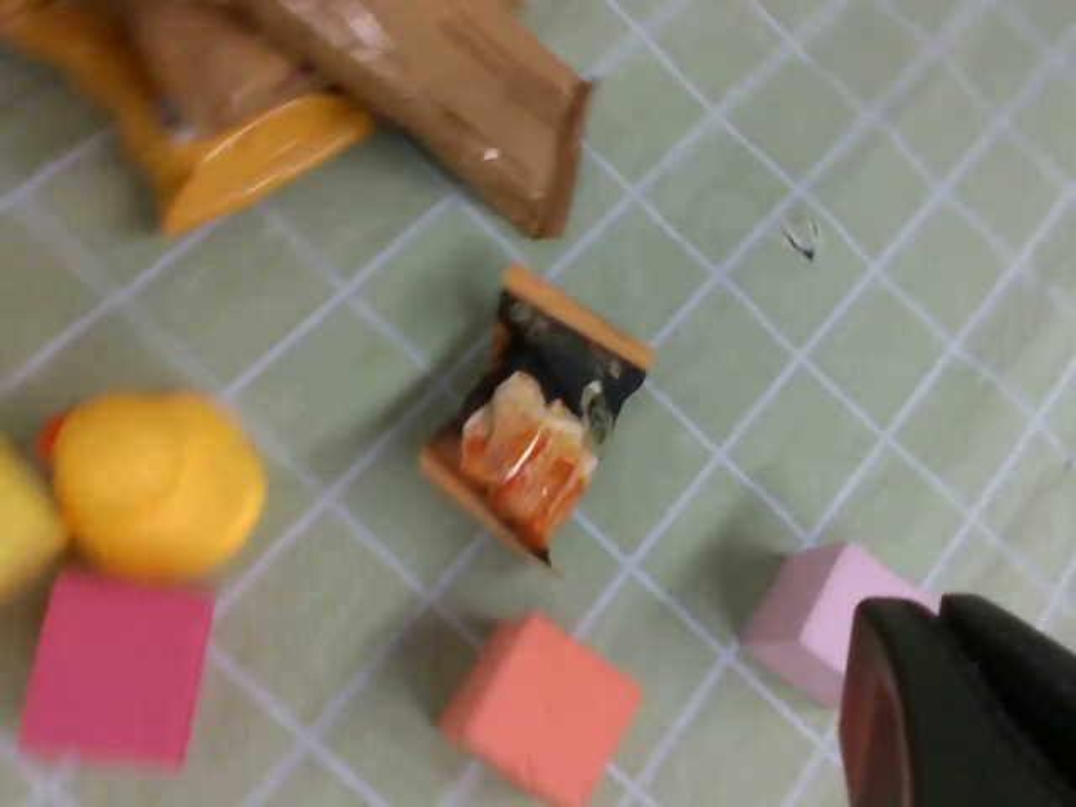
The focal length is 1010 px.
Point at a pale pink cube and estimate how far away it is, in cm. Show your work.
Pixel: (807, 614)
Edge pixels: (788, 683), (875, 559)
Size in pixels = √((875 − 788)² + (683 − 559)²) = 151 px
Actual size ≈ 4.9 cm
Distance = focal length × actual size / size in pixels = 1010 × 4.9 / 151 = 32.8 cm
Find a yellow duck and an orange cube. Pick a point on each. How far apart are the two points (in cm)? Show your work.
Yellow duck: pixel (157, 485), depth ≈ 25.3 cm
Orange cube: pixel (542, 712), depth ≈ 26.3 cm
Gap in the image plane ≈ 11.2 cm
Depth gap = 26.3 − 25.3 = 1.0 cm
Distance = √(gap in the image plane² + depth gap²) = √(11.2² + 1.0²) = 11.2 cm
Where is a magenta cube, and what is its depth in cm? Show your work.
Pixel: (116, 664)
Edge pixels: (101, 763), (132, 583)
Size in pixels = √((132 − 101)² + (763 − 583)²) = 183 px
Actual size ≈ 4.1 cm
Distance = focal length × actual size / size in pixels = 1010 × 4.1 / 183 = 22.6 cm
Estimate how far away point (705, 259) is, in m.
0.368
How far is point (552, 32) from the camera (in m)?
0.381
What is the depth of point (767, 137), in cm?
39.3
